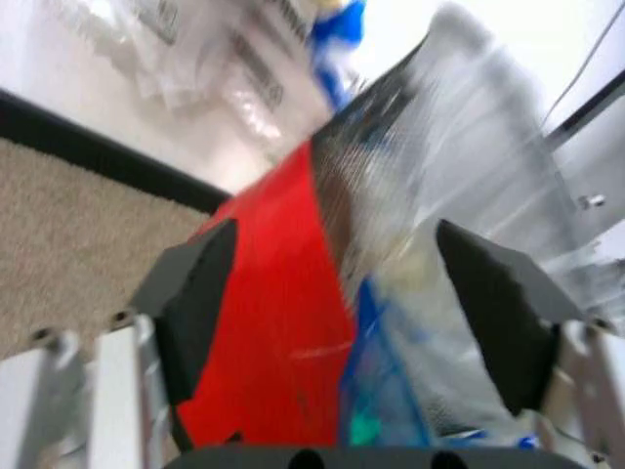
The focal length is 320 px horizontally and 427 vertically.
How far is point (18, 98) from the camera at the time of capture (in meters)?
0.366

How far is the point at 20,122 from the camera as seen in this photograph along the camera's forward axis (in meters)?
0.379

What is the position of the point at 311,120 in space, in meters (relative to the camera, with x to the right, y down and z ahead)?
(-0.004, -0.114, 0.406)

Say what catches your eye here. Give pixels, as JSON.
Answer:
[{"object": "bag", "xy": [469, 194]}]

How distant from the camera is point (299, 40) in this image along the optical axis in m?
0.376

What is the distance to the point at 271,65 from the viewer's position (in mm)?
394

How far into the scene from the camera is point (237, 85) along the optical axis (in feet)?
1.339

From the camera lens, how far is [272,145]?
0.422 m

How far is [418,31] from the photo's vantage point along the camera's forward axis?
38.7 cm

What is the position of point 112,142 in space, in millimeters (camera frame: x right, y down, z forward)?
(-285, -103, 440)

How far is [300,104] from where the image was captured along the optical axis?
1.320ft
